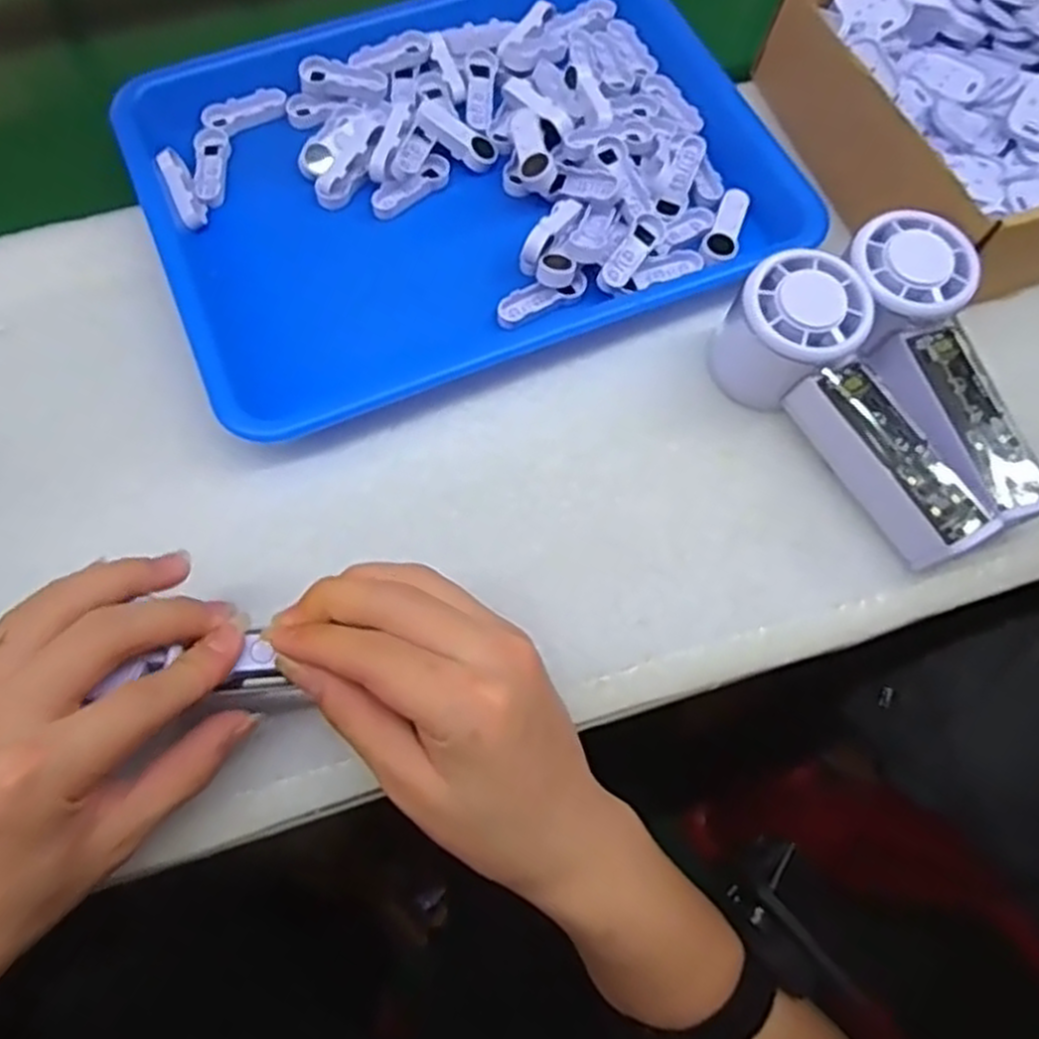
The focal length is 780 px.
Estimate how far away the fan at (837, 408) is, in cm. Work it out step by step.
Endpoints: (755, 267), (927, 567)
Actual size ≈ 16.2 cm
Size in the image = √((927 − 755)² + (567 − 267)²) = 346 px
Depth = focal length × actual size ÷ size in the image = 780 × 16.2 ÷ 346 = 36.5 cm
